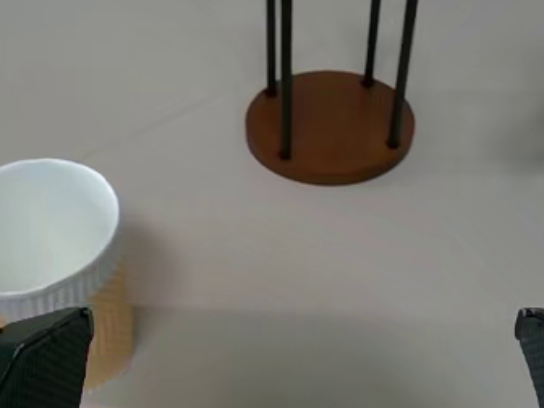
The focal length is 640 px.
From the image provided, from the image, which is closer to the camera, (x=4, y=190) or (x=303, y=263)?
(x=4, y=190)

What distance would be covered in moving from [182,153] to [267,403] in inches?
7.29

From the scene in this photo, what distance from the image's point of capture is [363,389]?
28.5 cm

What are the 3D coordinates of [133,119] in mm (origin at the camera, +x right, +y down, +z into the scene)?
(-94, -57, 435)

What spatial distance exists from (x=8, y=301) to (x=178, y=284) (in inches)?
4.52

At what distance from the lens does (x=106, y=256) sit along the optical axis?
0.786ft

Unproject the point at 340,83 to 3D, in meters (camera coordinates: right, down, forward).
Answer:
(0.045, -0.080, 0.442)

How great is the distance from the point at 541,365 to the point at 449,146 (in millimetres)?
318

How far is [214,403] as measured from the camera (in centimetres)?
28.2

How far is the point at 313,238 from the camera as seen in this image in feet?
1.16

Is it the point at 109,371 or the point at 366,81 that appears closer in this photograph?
the point at 109,371

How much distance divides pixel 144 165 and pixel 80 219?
0.14 m

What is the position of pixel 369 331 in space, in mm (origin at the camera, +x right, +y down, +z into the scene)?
(47, 62, 308)

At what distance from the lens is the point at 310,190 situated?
38.1 centimetres

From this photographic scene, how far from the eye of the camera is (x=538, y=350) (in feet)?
0.33

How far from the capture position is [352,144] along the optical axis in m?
0.40

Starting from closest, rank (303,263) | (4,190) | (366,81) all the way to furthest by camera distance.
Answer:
(4,190)
(303,263)
(366,81)

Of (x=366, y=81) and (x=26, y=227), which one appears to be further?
(x=366, y=81)

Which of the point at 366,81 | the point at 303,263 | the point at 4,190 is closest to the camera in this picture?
the point at 4,190

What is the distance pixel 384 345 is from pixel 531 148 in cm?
17.3

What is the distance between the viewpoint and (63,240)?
27.4 centimetres

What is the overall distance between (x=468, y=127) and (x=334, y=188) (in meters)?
0.10

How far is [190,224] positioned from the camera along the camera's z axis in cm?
36.4
